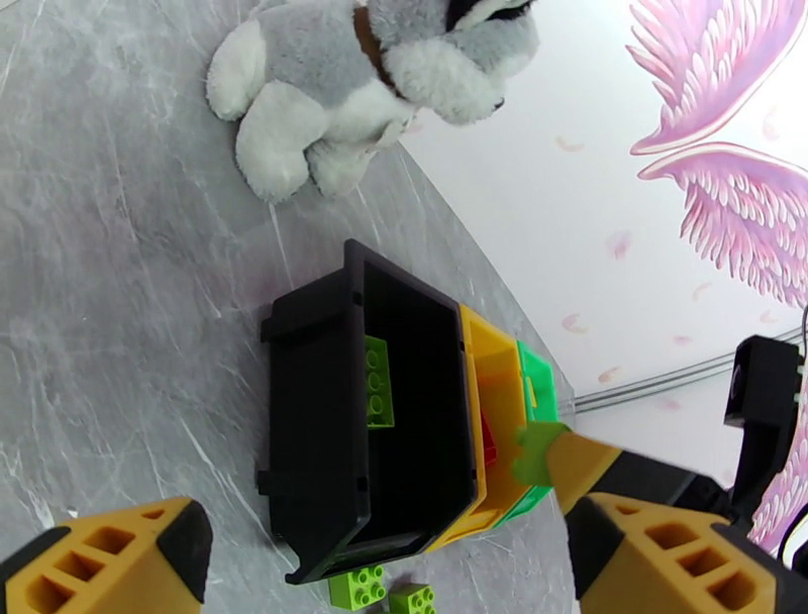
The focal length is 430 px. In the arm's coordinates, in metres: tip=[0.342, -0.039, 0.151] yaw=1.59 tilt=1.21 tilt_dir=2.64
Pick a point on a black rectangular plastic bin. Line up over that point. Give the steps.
Black rectangular plastic bin: pixel (360, 497)
Going straight down, the gripper lands at: (156, 497)
Gap right in the image ≈ 0.061 m
Gap up in the image ≈ 0.011 m
Image right, in the arm's axes = (cos(yaw), sin(yaw)) = (cos(1.59), sin(1.59)) = (-0.019, 1.000)
Image up, in the arm's axes = (-sin(yaw), cos(yaw)) = (-1.000, -0.019)
Move = gap right × image right + gap up × image up = 0.061 × (-0.019, 1.000) + 0.011 × (-1.000, -0.019) = (-0.012, 0.061) m
New position = tip + move = (0.342, -0.039) + (-0.012, 0.061) = (0.330, 0.022) m
Length of the move = √((-0.012)² + 0.061²) = 0.062 m
Lined up already (within 0.02 m)? 0.062 ≥ 0.02, so no
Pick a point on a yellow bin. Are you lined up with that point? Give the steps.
Yellow bin: pixel (492, 352)
Going straight down, the gripper lands at: (156, 497)
Gap right in the image ≈ 0.270 m
Gap up in the image ≈ 0.152 m
Image right, in the arm's axes = (cos(yaw), sin(yaw)) = (cos(1.59), sin(1.59)) = (-0.019, 1.000)
Image up, in the arm's axes = (-sin(yaw), cos(yaw)) = (-1.000, -0.019)
Move = gap right × image right + gap up × image up = 0.270 × (-0.019, 1.000) + 0.152 × (-1.000, -0.019) = (-0.157, 0.267) m
New position = tip + move = (0.342, -0.039) + (-0.157, 0.267) = (0.185, 0.228) m
Length of the move = √((-0.157)² + 0.267²) = 0.310 m
Lined up (within 0.02 m)? 0.310 ≥ 0.02, so no
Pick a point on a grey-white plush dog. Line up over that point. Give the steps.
Grey-white plush dog: pixel (326, 80)
Going straight down, the gripper lands at: (156, 497)
Gap right in the image ≈ 0.000 m
Gap up in the image ≈ 0.228 m
Image right, in the arm's axes = (cos(yaw), sin(yaw)) = (cos(1.59), sin(1.59)) = (-0.019, 1.000)
Image up, in the arm's axes = (-sin(yaw), cos(yaw)) = (-1.000, -0.019)
Move = gap right × image right + gap up × image up = 0.000 × (-0.019, 1.000) + 0.228 × (-1.000, -0.019) = (-0.228, -0.004) m
New position = tip + move = (0.342, -0.039) + (-0.228, -0.004) = (0.114, -0.043) m
Length of the move = √((-0.228)² + (-0.004)²) = 0.228 m
Lined up already (within 0.02 m)? 0.228 ≥ 0.02, so no
